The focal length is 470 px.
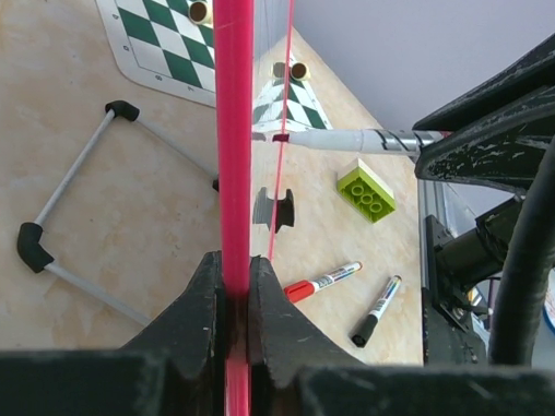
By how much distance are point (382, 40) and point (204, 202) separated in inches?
22.91

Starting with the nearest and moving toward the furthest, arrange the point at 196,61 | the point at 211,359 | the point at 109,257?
the point at 211,359, the point at 109,257, the point at 196,61

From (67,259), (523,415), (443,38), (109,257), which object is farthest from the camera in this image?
(443,38)

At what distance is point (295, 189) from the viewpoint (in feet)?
1.532

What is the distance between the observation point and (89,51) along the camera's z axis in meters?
0.342

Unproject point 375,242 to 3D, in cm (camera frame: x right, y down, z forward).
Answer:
(10.7, 3.9, 53.7)

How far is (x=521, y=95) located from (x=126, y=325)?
209mm

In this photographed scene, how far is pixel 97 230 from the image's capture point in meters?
0.262

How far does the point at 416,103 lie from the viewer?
2.783ft

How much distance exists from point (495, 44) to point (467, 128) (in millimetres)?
683

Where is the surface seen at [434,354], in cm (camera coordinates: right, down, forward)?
(15.6, 14.7, 48.9)

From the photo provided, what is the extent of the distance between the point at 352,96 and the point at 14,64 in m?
0.586

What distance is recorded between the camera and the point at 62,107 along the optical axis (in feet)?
0.960

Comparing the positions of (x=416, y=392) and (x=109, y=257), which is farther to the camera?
(x=109, y=257)

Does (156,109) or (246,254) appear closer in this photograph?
(246,254)

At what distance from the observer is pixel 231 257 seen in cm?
10.8

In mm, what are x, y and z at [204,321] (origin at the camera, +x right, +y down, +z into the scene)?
(-15, 23, 93)

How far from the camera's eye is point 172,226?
309 mm

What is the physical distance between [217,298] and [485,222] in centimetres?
54.0

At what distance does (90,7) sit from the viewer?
0.375 m

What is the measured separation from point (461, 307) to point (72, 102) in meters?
0.500

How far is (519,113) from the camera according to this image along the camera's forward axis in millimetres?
178

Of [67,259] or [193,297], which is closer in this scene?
[193,297]
